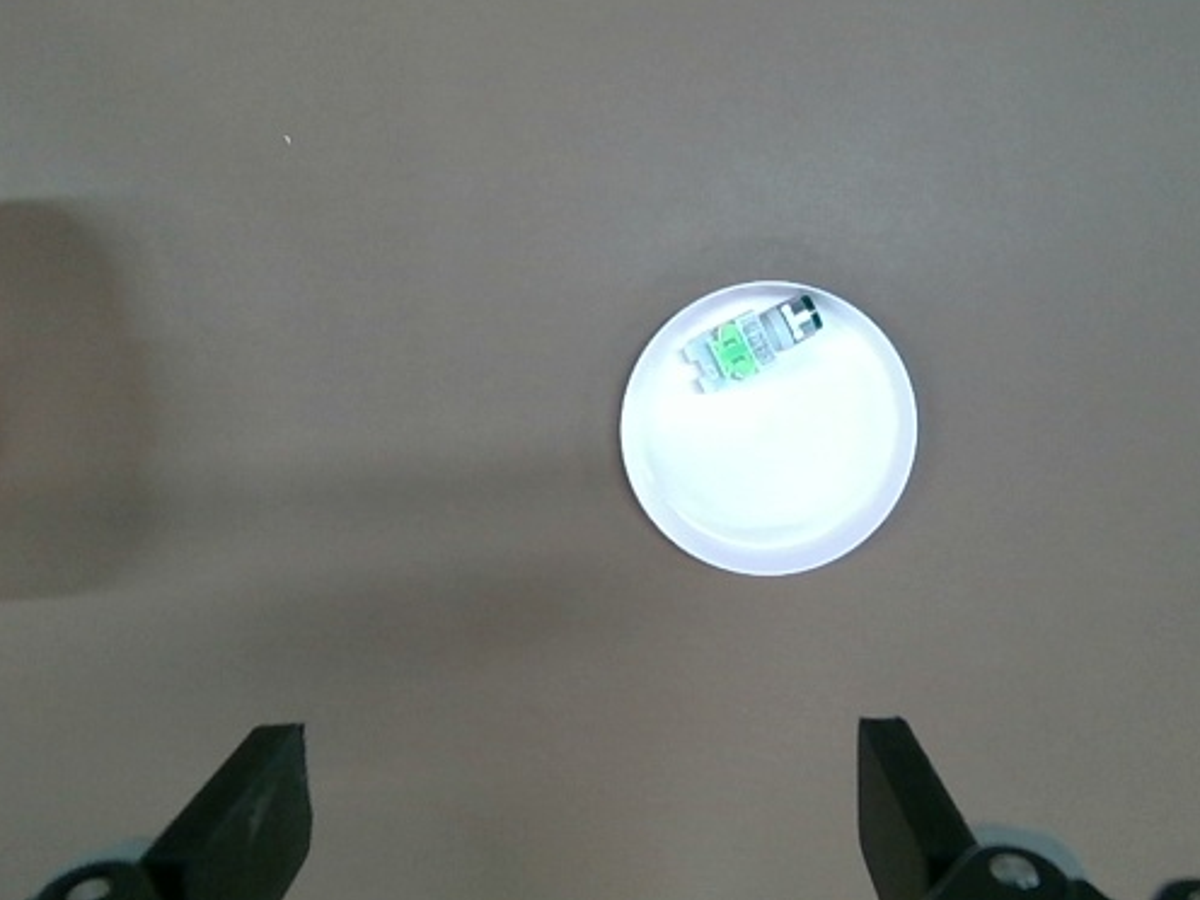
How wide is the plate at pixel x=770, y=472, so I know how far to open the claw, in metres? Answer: About 0.185 m.
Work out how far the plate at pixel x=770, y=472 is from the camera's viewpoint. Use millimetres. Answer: About 599 mm.
